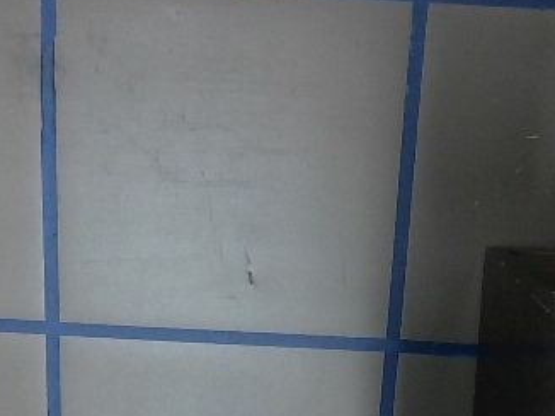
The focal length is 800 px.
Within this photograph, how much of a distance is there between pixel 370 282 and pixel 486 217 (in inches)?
3.54

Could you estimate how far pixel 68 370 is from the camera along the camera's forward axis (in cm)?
56.7

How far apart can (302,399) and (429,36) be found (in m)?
0.26

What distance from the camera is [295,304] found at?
1.804ft

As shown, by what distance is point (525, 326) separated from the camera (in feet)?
1.40

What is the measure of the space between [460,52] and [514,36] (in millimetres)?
36

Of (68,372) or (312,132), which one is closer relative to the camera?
(312,132)

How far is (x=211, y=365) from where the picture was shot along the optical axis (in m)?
0.56

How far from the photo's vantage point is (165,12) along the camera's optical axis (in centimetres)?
52.6

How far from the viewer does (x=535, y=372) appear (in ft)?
1.32

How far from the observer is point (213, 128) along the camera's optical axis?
53.5 centimetres

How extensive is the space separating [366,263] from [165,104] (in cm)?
17.1

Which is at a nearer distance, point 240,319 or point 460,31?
point 460,31

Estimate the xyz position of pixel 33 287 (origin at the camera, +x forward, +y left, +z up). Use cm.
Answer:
(55.9, 16.8, -5.5)

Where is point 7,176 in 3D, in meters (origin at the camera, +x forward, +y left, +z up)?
(0.548, 0.180, 0.021)

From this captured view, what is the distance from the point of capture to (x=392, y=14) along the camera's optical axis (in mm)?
518

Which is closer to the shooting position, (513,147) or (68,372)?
(513,147)

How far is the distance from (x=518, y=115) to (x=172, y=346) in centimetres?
28.4

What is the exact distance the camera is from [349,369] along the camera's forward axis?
55.4 centimetres

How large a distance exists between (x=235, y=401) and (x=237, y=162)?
0.556 ft

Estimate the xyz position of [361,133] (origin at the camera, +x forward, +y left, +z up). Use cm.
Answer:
(53.0, -5.6, 4.9)
